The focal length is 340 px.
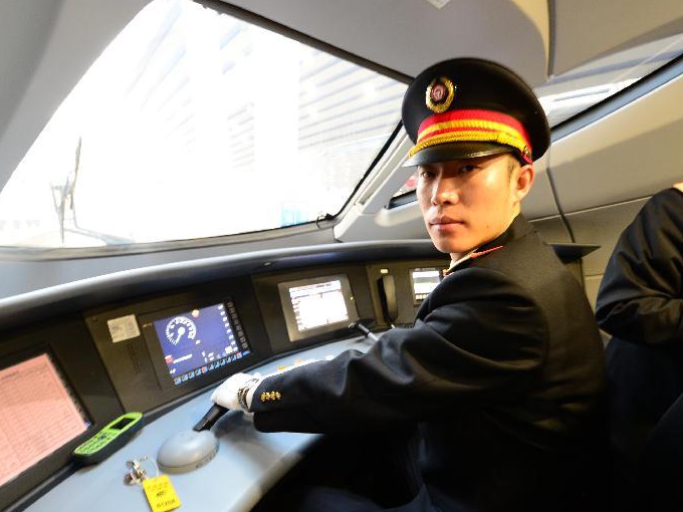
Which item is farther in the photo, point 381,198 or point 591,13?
point 381,198

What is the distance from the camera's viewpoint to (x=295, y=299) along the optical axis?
1706 mm

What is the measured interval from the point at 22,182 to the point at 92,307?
0.57 metres

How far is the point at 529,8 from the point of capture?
1.03m

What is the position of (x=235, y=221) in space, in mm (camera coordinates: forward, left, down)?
(2116, 627, -206)

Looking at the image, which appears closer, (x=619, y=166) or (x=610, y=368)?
(x=610, y=368)

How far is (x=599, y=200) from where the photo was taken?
2044 mm

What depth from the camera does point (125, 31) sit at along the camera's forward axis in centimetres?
88

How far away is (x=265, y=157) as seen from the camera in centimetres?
193

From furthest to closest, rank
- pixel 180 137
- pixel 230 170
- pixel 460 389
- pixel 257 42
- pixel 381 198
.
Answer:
pixel 381 198
pixel 230 170
pixel 180 137
pixel 257 42
pixel 460 389

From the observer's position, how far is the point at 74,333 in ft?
3.34

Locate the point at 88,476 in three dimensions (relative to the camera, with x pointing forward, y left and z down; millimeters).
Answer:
(870, 612, 540)

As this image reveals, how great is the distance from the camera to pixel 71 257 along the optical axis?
1455 millimetres

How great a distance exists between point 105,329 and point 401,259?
1.59 metres

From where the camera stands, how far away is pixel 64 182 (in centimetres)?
138

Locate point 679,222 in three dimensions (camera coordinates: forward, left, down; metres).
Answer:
(1.11, -1.19, -0.12)

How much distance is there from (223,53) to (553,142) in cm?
188

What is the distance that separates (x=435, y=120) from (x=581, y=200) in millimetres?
1806

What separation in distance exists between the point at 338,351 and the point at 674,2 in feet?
6.02

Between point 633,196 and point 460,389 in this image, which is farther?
point 633,196

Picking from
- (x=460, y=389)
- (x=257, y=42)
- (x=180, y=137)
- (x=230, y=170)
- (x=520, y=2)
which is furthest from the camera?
(x=230, y=170)

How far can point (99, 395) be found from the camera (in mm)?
1031

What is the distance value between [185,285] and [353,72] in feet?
3.67
